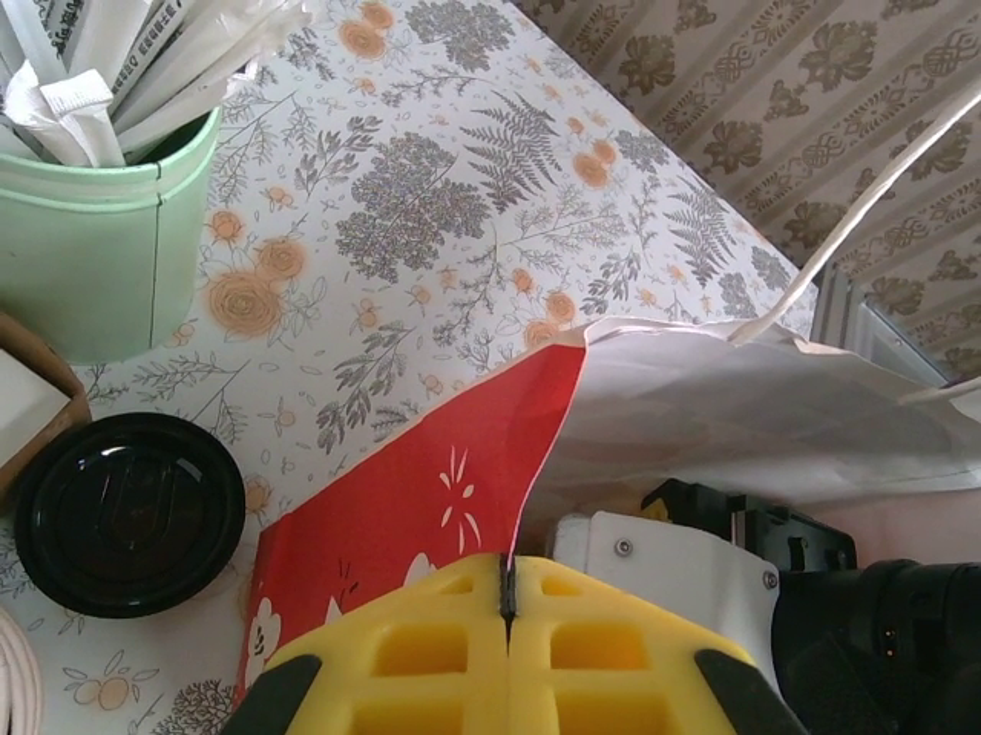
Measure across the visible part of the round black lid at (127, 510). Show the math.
Physical size: about 8.9 cm
Endpoints: (98, 421), (161, 610)
Size in pixels = sqrt((161 - 98)^2 + (610 - 421)^2) = 199 px
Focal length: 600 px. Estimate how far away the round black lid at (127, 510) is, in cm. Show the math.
Depth = focal length * physical size / size in pixels = 600 * 8.9 / 199 = 26.8 cm
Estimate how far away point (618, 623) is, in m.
0.070
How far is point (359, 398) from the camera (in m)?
0.377
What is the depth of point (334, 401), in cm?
37.0
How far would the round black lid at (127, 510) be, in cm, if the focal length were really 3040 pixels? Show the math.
Depth = focal length * physical size / size in pixels = 3040 * 8.9 / 199 = 136.0 cm
